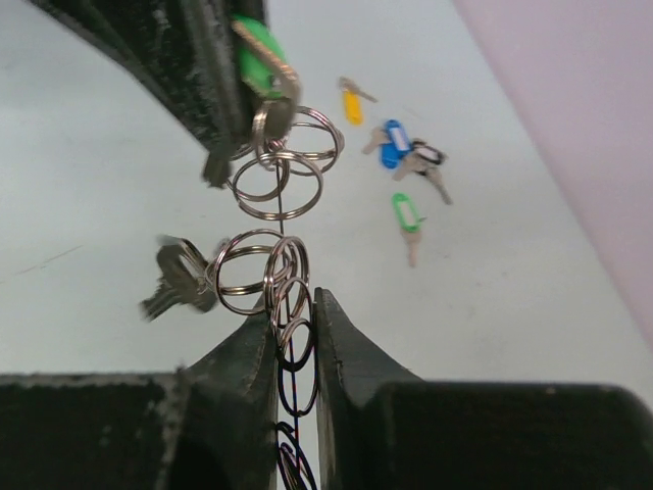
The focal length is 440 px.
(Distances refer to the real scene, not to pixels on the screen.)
The Euclidean distance from the point at (x=425, y=337) to the point at (x=305, y=213) measures 6.5 in.
The direct distance between the point at (x=23, y=228) and the point at (x=455, y=258) works out to 16.1 in.
The vector from the point at (x=101, y=95) to the point at (x=146, y=129) has a length of 1.9 in.
The distance from the camera to the point at (x=425, y=337) is 16.9 in.
In the comparison between the point at (x=455, y=258) and the point at (x=305, y=213), the closer to the camera is the point at (x=305, y=213).
The range from the camera to the point at (x=23, y=228) is 12.0 in.
